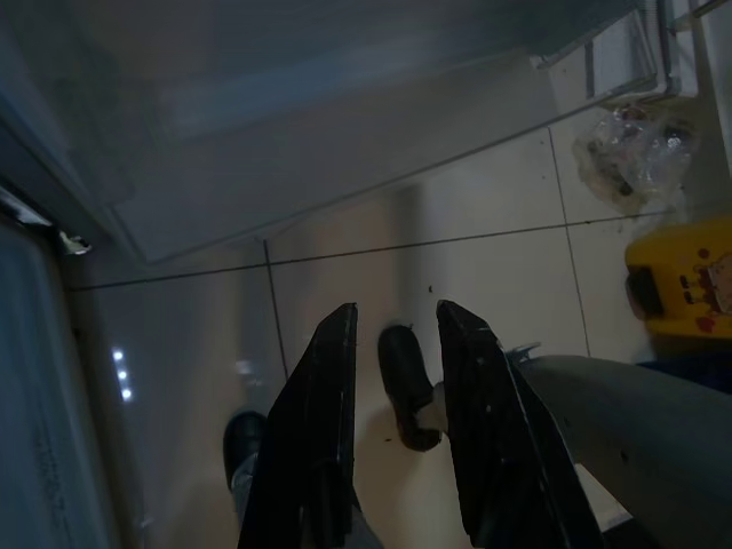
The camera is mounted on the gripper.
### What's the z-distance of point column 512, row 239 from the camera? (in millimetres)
857 mm

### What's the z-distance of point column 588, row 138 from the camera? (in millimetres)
947 mm

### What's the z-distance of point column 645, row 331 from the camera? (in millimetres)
954 mm

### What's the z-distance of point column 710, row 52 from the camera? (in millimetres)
942 mm

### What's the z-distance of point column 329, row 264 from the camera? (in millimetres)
717 mm

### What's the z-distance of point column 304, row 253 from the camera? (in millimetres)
704 mm

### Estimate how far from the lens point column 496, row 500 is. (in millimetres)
73 mm

